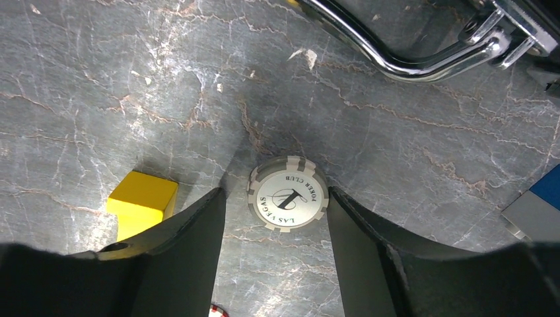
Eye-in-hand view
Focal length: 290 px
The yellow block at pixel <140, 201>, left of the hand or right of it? Left.
